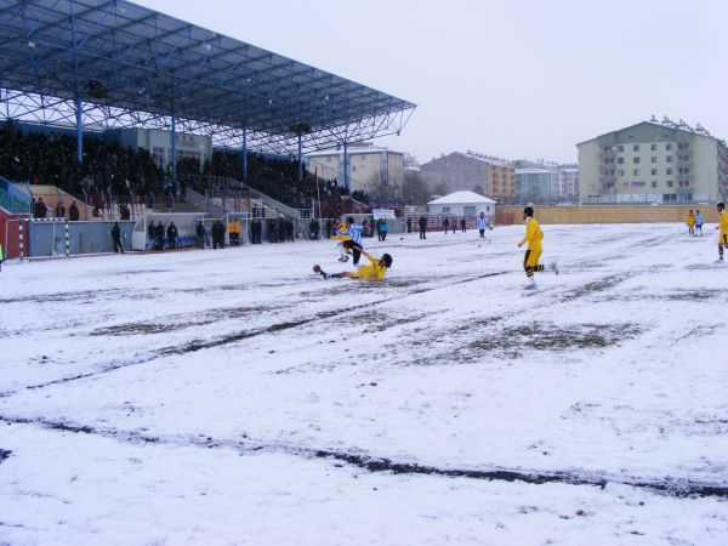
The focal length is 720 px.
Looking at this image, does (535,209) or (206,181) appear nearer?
(206,181)

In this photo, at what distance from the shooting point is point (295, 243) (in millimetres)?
41719

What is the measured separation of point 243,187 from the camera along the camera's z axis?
4738cm

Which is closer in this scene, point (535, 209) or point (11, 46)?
point (11, 46)

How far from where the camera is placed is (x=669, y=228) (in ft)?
183

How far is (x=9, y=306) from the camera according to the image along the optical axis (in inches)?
516

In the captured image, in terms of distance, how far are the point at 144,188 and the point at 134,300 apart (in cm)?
2502

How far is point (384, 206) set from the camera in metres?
64.3

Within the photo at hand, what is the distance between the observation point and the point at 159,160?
158 feet

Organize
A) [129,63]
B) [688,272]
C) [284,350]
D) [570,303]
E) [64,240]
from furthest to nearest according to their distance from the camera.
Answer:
[129,63] → [64,240] → [688,272] → [570,303] → [284,350]

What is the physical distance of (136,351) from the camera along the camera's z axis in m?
8.55

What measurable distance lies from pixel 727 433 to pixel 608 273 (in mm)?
13657

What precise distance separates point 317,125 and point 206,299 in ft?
150

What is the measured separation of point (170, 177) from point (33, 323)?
33.2m

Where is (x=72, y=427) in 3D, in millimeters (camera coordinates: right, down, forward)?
(-2193, 1163, 5438)

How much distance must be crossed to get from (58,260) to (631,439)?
2684 cm

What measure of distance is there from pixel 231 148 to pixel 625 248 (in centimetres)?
3994

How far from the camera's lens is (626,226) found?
65250 millimetres

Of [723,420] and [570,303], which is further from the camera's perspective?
[570,303]

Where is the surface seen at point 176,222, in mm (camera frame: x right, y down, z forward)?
(-9271, -2490, 35781)

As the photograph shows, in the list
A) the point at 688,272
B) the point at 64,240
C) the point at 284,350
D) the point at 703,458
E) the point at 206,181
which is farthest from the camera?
the point at 206,181

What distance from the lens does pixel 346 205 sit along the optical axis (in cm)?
5288

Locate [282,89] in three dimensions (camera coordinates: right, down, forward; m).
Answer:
(-5.38, -12.08, 47.53)
